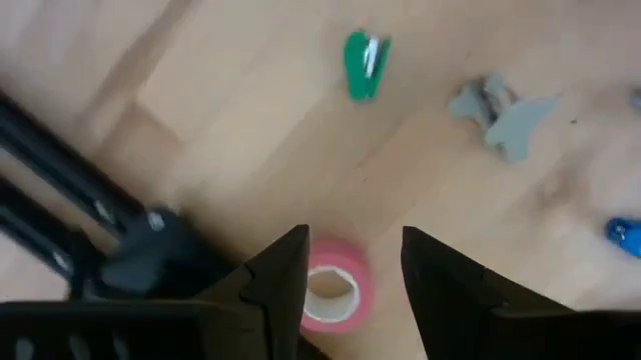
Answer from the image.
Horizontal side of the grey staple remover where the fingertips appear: left
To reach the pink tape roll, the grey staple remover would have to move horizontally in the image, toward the left.
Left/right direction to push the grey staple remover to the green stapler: left.
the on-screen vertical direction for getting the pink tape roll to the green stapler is up
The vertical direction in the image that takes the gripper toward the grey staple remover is up.
